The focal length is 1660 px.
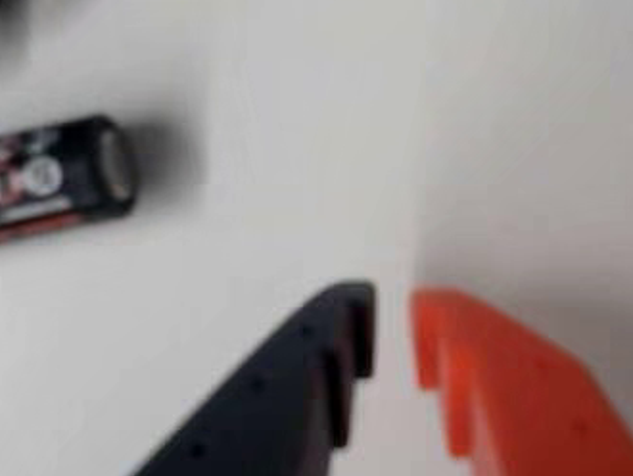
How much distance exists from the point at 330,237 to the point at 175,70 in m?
0.022

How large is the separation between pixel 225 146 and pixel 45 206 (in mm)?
18

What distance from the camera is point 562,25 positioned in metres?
0.153

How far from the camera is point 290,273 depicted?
158 mm

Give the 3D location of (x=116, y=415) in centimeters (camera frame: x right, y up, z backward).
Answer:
(-1.9, -1.7, -16.0)

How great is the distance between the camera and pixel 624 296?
0.153 metres

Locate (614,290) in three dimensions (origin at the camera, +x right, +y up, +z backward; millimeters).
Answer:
(28, -5, -153)

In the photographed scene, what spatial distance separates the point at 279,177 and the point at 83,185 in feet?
0.061

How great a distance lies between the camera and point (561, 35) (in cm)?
15.3

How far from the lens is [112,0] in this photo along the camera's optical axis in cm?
16.0

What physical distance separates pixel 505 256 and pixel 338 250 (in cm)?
1.6

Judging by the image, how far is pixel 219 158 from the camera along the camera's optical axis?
0.521ft

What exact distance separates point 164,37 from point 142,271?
2.3 cm

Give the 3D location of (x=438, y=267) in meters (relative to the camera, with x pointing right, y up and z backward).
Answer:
(0.011, -0.003, -0.156)

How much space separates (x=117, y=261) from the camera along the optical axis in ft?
0.527

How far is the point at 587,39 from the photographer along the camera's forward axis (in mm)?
153

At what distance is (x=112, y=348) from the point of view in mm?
161
